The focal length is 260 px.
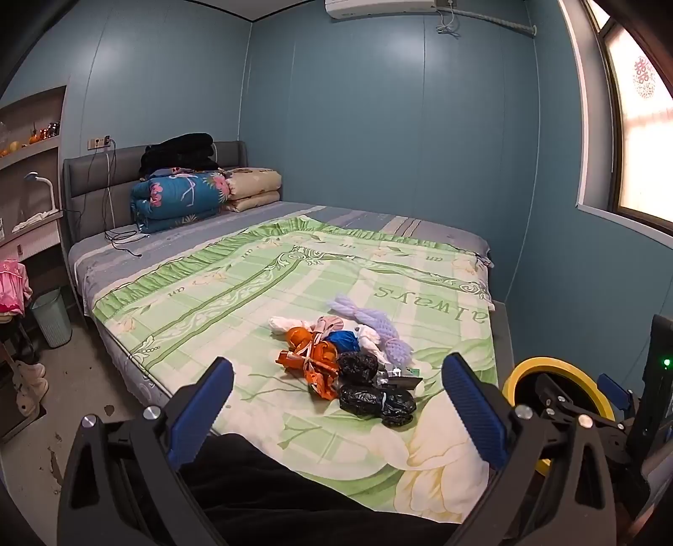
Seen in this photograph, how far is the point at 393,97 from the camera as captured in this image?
1.523 m

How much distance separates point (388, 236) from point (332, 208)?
3.177ft

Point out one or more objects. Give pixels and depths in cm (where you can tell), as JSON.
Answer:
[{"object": "green floral bedspread", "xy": [236, 289], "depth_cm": 73.5}, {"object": "lilac foam net", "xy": [378, 323]}, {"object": "pale green waste basket", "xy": [52, 316]}]

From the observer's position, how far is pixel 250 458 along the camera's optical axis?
254 millimetres

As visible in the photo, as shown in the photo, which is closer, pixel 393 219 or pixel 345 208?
pixel 393 219

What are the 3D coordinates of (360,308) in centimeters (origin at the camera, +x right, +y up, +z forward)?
(5.7, -5.5, 62.1)

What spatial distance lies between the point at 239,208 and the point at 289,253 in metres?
1.060

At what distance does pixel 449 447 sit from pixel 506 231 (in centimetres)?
171.6

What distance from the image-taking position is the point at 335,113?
177.3 centimetres

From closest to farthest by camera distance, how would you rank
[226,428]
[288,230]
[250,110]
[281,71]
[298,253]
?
[226,428] → [298,253] → [288,230] → [281,71] → [250,110]

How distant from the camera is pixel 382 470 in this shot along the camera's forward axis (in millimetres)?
279

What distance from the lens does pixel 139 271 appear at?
2.663ft

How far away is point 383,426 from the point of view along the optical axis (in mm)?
347

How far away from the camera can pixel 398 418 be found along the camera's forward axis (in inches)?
13.22

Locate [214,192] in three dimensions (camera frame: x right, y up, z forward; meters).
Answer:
(-0.817, 0.626, 1.511)

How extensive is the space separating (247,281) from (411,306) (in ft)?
1.637

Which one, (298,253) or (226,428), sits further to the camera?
(298,253)

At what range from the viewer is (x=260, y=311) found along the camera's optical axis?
640mm
